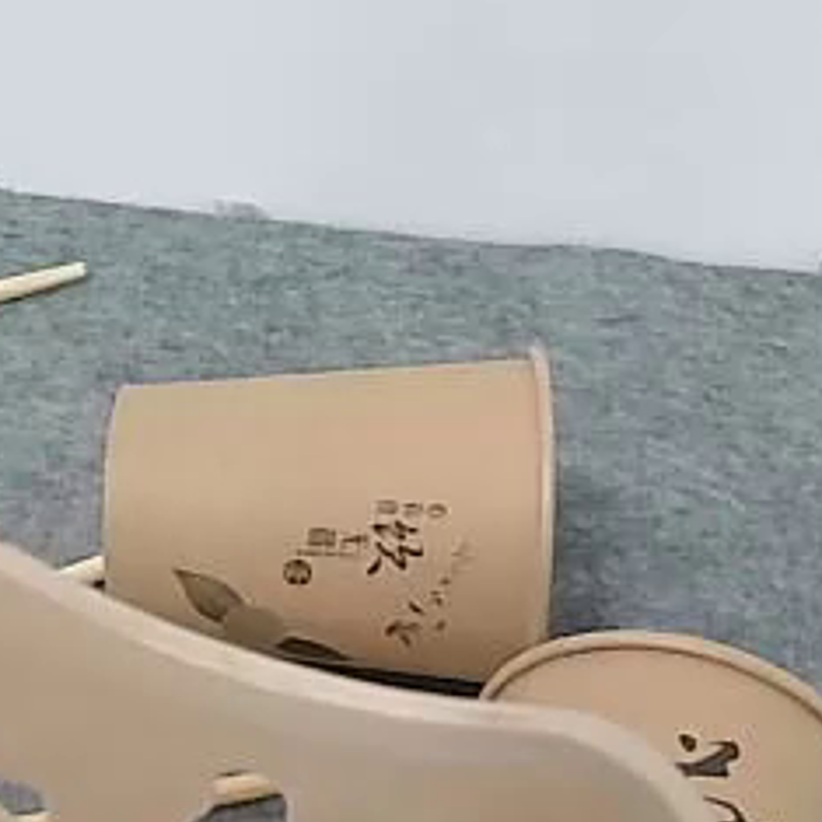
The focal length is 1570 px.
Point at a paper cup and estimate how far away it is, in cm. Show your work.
Position in the image: (299, 515)
Edges: (105, 527), (552, 514)
Apparent size = √((552 - 105)² + (527 - 514)²) = 447 px
Physical size ≈ 9.6 cm
Depth = focal length · physical size / apparent size = 1570 · 9.6 / 447 = 33.7 cm
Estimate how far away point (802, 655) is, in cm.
37.7
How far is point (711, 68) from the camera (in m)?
0.504
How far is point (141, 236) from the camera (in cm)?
50.2
